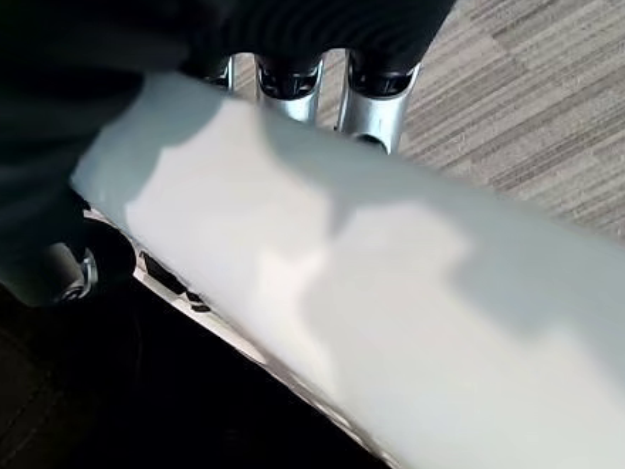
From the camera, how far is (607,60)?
767 millimetres

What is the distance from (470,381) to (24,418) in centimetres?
9.8

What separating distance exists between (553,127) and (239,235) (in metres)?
0.783

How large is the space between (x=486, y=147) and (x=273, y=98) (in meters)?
0.731

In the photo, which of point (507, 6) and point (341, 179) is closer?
point (341, 179)

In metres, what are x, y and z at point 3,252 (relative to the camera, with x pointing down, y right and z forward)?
(0.003, -0.057, 0.076)

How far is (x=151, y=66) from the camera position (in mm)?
64

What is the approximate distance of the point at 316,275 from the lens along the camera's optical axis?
6.3 centimetres

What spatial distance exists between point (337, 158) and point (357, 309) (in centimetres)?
2.3

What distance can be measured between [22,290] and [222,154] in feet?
0.165

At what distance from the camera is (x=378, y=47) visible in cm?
8.0

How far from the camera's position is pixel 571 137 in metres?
0.735

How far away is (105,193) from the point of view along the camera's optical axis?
0.078m

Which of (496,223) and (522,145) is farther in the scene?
(522,145)

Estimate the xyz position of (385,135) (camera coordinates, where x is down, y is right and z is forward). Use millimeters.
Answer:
(-24, 18, 120)

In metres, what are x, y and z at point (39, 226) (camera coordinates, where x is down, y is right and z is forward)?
(-0.002, -0.048, 0.073)

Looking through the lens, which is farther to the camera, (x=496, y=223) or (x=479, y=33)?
(x=479, y=33)

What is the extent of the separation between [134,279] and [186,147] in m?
0.050

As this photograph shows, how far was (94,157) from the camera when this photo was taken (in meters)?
0.074

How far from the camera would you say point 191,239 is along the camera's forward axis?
76 millimetres

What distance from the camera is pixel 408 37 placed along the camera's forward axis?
0.257 feet
